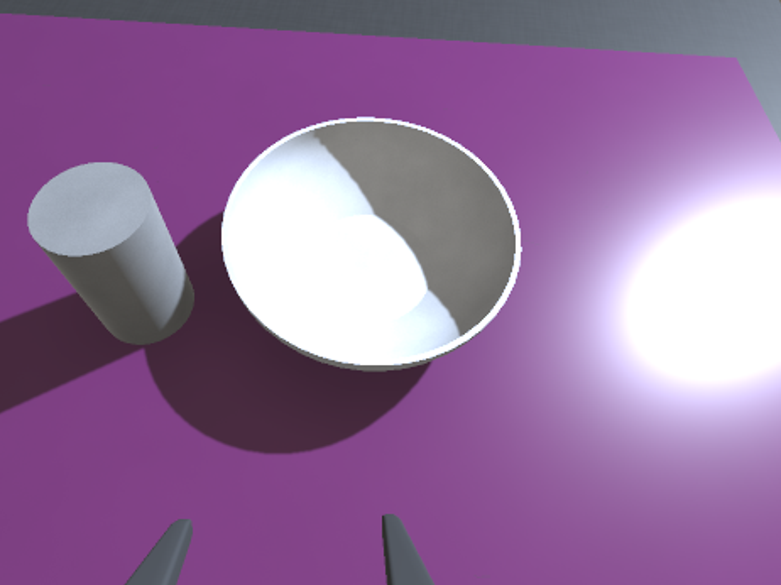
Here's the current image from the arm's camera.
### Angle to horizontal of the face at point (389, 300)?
0 degrees

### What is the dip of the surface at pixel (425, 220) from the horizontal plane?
30 degrees

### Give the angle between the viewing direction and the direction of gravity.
29 degrees

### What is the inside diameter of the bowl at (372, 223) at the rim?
5.4 in

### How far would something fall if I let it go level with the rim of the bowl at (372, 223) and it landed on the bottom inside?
1.6 in

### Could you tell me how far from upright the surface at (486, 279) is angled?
40 degrees

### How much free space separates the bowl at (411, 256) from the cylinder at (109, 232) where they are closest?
0.8 in

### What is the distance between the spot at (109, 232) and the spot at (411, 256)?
6.1 in

